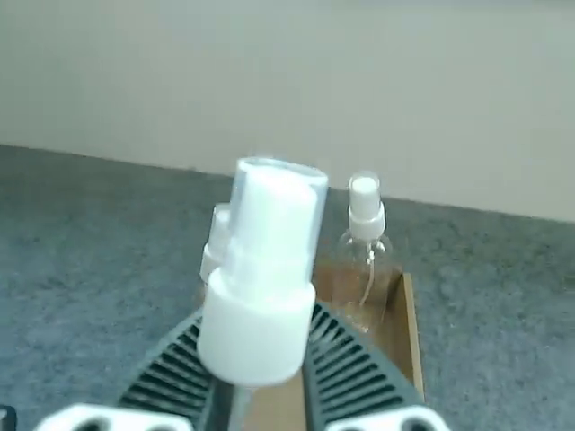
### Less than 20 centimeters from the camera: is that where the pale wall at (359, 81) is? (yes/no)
no

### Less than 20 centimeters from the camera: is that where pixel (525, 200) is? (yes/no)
no

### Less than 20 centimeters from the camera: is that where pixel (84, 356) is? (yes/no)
no

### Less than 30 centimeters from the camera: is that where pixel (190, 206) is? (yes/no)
no

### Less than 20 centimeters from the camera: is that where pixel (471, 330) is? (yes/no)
no

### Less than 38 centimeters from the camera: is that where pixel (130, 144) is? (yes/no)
no

